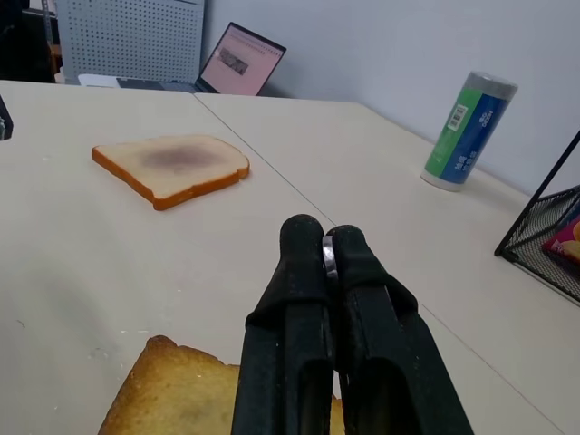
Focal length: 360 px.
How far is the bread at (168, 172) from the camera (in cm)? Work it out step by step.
True size ≈ 12.6 cm
Edges: (122, 179), (248, 161)
Size in pixels = √((248 - 122)² + (179 - 161)²) = 127 px
Depth = focal length × true size / size in pixels = 360 × 12.6 / 127 = 35.7 cm
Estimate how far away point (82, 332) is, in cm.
18.5
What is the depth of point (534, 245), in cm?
40.3
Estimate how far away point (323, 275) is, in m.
0.075
